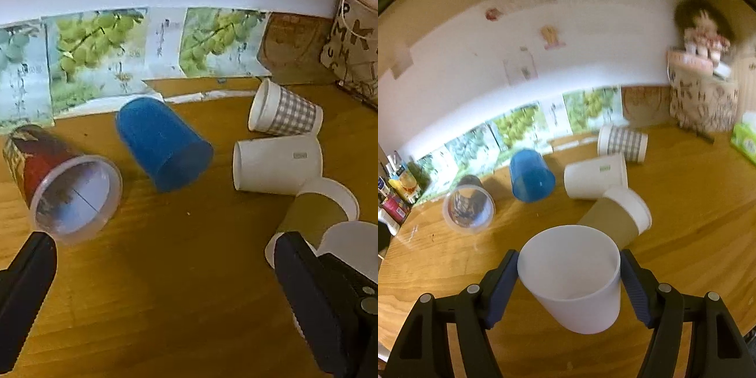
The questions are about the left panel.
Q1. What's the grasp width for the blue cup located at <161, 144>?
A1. 6.7 cm

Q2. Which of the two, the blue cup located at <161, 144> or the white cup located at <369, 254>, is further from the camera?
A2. The blue cup

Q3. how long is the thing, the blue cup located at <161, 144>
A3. 11.3 cm

